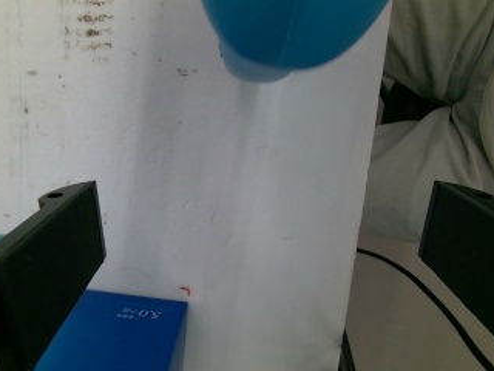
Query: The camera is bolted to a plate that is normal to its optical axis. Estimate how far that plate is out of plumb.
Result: About 82 deg.
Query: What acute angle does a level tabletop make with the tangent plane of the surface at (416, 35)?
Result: About 62 deg.
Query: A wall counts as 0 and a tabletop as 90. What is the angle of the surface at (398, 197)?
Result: About 59 deg.
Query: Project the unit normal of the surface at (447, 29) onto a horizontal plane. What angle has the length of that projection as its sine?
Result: About 24 deg.
